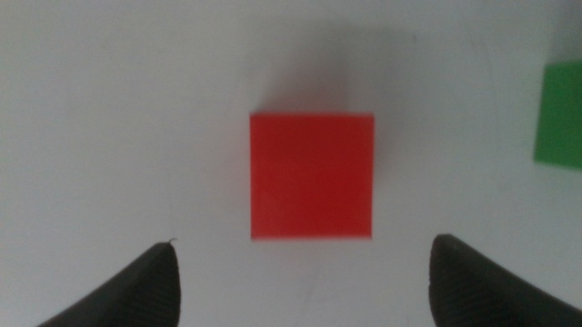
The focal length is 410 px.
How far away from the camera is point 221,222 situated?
0.700ft

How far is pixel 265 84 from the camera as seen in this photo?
207mm

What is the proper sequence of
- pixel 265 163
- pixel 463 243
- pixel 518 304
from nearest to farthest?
pixel 518 304 → pixel 463 243 → pixel 265 163

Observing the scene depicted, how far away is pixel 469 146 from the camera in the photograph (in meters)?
0.218

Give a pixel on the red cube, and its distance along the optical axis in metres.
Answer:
(312, 175), 0.162 metres

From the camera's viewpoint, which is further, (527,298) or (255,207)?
(255,207)

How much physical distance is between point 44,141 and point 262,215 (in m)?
0.121

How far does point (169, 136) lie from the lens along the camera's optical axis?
20.7 centimetres

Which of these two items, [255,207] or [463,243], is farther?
[255,207]

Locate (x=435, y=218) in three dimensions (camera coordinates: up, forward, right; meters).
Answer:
(-0.028, 0.221, 0.075)

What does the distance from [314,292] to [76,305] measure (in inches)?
6.07

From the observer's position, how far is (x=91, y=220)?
0.209 meters

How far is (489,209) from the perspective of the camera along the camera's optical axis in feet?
0.730

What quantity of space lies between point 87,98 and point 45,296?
0.105m

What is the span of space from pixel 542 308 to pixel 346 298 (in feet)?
0.506

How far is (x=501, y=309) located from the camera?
0.082 meters

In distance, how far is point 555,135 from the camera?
21.0 centimetres

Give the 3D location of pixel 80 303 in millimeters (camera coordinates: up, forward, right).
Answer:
(-28, 84, -43)
